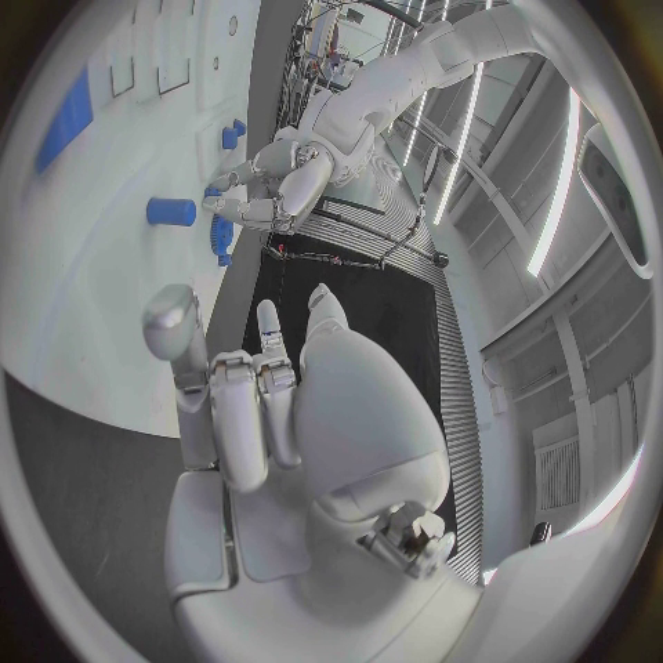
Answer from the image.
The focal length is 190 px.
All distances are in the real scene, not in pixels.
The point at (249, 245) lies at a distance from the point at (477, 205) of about 132.8in.
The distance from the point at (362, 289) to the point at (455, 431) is 42.8in.
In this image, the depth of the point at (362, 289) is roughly 46.5in.
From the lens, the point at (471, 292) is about 73.8in away.
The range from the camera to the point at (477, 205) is 82.7in.
